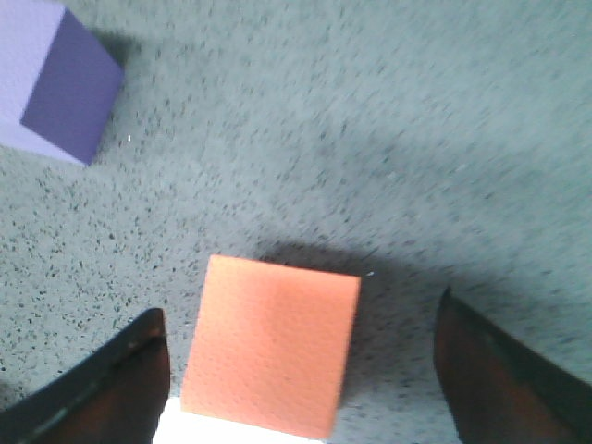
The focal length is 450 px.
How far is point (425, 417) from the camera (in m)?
0.216
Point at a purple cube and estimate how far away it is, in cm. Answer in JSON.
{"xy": [60, 79], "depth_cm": 21.8}
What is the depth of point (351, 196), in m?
0.244
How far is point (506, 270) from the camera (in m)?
0.228
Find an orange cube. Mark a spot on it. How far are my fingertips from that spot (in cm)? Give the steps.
Where the fingertips would meet: at (304, 336), depth ≈ 11.7 cm
Orange cube: at (265, 365), depth ≈ 16.8 cm
Ahead = object depth − fingertip depth = 16.8 − 11.7 = 5.1 cm
Right of the fingertips ≈ -1.3 cm
Down from the fingertips ≈ 2.5 cm
Total distance = √(ahead² + right² + down²) = √(5.1² + (-1.3)² + 2.5²) = 5.8 cm
